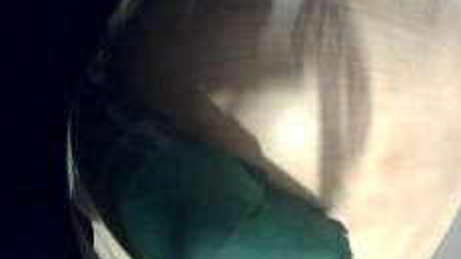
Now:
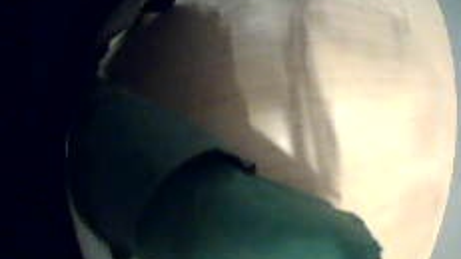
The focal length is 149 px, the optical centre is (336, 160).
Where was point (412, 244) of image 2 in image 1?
[434, 224]
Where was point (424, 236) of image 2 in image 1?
[443, 218]
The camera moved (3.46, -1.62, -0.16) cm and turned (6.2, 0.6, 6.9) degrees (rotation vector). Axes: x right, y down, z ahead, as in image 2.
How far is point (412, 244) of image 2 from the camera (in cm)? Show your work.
Match in image 1: (434, 224)
Lens distortion: too large to triangulate
Depth by eye ≈ 13.2 cm
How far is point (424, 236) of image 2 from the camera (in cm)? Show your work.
Match in image 1: (443, 218)
Lens distortion: too large to triangulate
Depth by eye ≈ 13.9 cm
